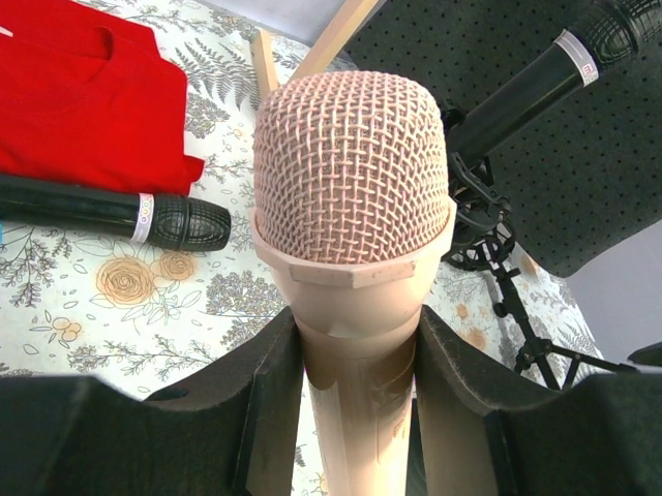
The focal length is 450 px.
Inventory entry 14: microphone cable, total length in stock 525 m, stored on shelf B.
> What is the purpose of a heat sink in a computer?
A heat sink draws heat away from components such as the processor so that they do not overheat.
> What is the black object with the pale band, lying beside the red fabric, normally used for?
Picking up voice or sound.
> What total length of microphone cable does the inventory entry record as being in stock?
The inventory entry records a total length of 525 m in stock.
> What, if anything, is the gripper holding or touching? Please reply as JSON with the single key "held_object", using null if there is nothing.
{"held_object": "peach-pink microphone"}
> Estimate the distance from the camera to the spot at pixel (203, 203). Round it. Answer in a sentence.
The camera is separated from the spot at pixel (203, 203) by 0.36 metres.
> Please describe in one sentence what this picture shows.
A gripper with dark fingers is positioned around a peach-pink microphone above a floral-patterned surface, with two black microphones, a red cloth and a dark stand nearby.
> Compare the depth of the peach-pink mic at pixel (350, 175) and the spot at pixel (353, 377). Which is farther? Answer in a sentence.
Between the peach-pink mic at pixel (350, 175) and the spot at pixel (353, 377), the one lying at greater depth is the spot at pixel (353, 377).
